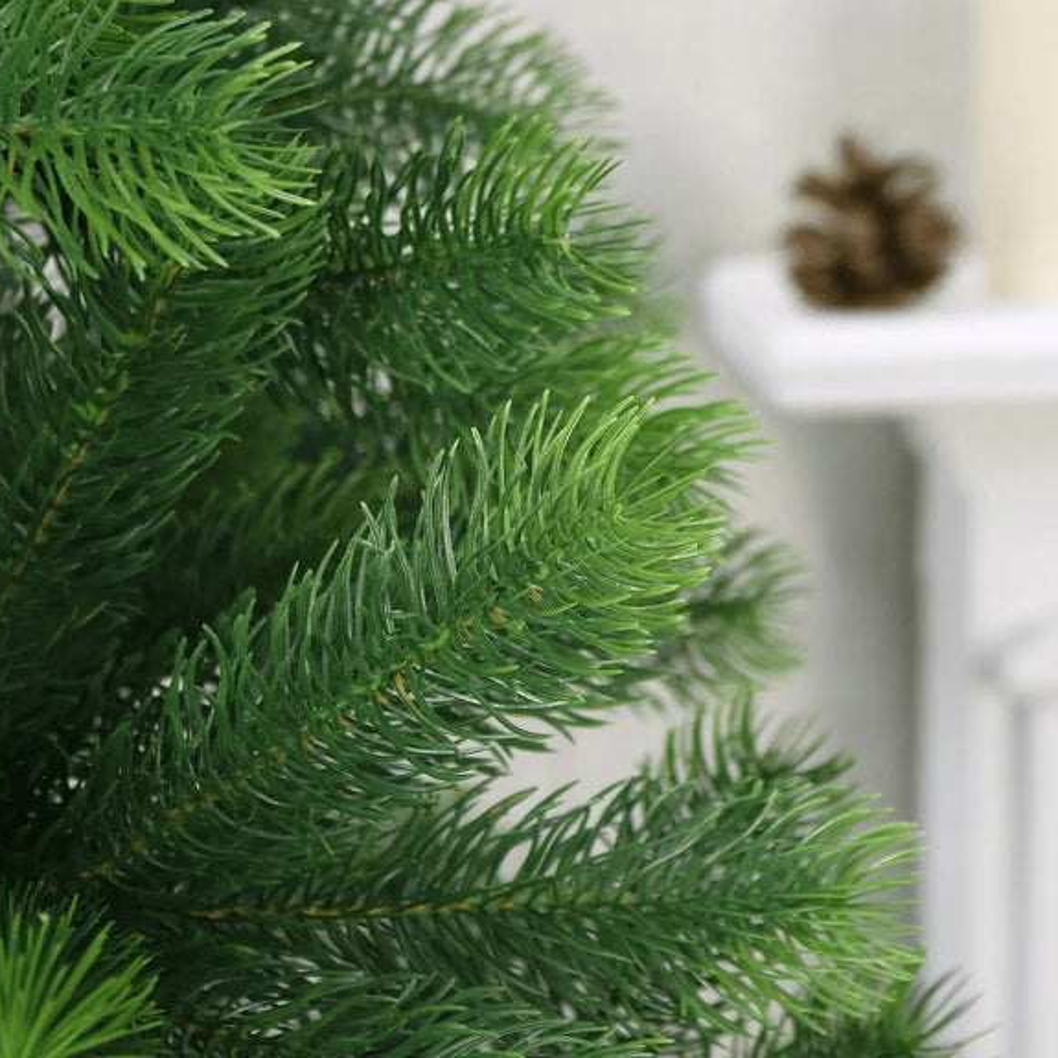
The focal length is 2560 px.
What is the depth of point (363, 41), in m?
0.58
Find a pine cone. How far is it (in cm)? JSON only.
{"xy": [871, 230], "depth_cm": 89.2}
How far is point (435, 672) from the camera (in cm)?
47.2
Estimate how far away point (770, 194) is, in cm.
98.1
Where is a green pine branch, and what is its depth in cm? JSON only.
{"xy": [608, 898], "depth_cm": 50.2}
